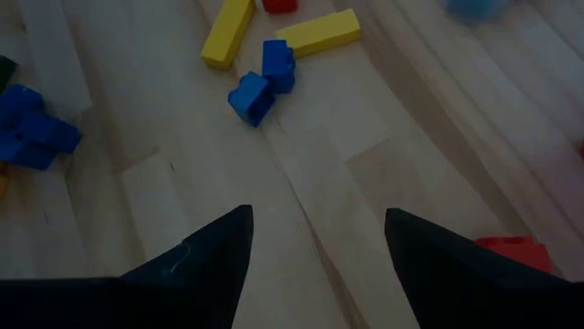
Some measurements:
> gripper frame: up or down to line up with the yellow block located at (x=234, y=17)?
It's up.
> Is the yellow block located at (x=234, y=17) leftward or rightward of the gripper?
Left.
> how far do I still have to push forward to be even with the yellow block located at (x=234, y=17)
20.8cm ahead.
